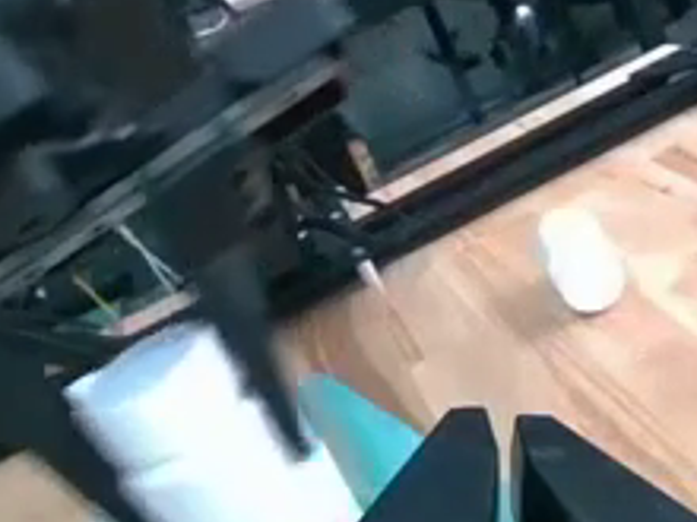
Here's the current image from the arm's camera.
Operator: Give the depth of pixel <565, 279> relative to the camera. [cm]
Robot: It's roughly 57.2 centimeters from the lens.
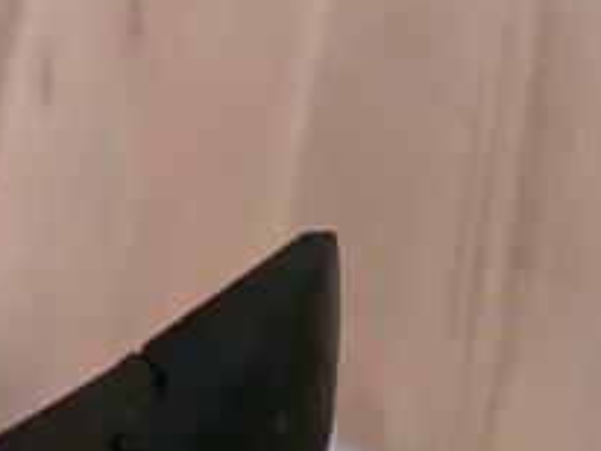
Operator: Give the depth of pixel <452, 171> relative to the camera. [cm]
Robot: It's roughly 27.6 centimeters from the lens.
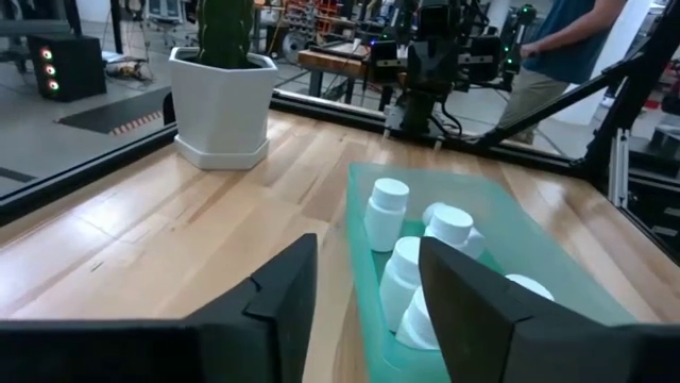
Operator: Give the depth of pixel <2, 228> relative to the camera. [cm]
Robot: It's roughly 31.2 centimeters from the lens.
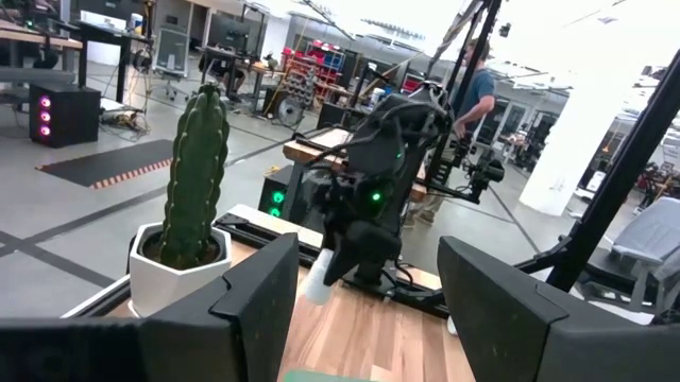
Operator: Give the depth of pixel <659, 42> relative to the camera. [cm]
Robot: It's roughly 389.4 centimeters from the lens.
